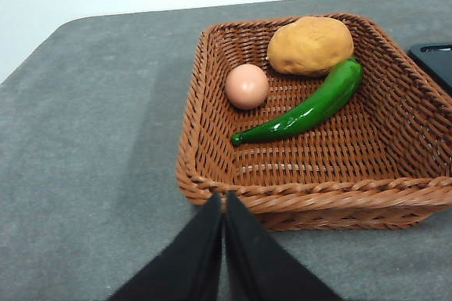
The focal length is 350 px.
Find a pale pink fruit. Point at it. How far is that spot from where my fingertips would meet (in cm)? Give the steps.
Where the fingertips would meet: at (226, 202), depth ≈ 12.3 cm
Pale pink fruit: at (247, 85), depth ≈ 33.1 cm
Ahead = object depth − fingertip depth = 33.1 − 12.3 = 20.8 cm
Right of the fingertips ≈ 2.1 cm
Down from the fingertips ≈ -5.9 cm
Total distance = √(ahead² + right² + down²) = √(20.8² + 2.1² + (-5.9)²) = 21.7 cm
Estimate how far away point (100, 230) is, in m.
0.260
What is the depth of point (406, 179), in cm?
19.5
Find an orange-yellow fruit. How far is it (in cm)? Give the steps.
Position in the image: (309, 45)
Edge pixels: (268, 46), (353, 46)
Span in pixels = 353 − 268 = 85 px
Physical span ≈ 9.0 cm
Distance from the camera = focal length × physical span / span in pixels = 350 × 9.0 / 85 = 37.1 cm
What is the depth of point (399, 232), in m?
0.240
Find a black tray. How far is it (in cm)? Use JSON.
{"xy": [445, 66], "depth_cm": 41.5}
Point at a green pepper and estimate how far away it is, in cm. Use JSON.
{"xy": [304, 109], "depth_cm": 30.9}
